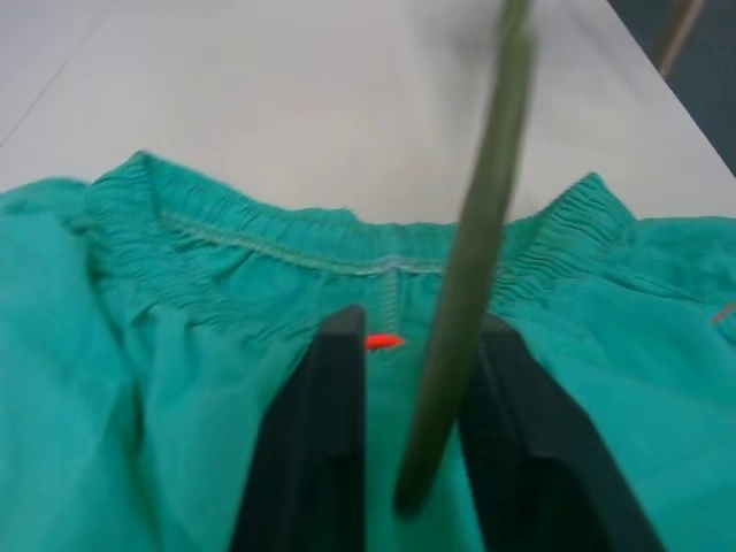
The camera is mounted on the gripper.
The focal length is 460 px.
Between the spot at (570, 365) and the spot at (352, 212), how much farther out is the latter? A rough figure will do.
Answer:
About 7 cm.
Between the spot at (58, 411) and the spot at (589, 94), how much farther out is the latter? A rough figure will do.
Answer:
About 13 cm.
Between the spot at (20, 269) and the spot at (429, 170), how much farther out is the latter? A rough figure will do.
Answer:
About 8 cm.
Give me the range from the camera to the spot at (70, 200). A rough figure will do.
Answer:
About 17 cm.
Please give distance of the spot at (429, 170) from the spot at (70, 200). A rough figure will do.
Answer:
About 15 cm.
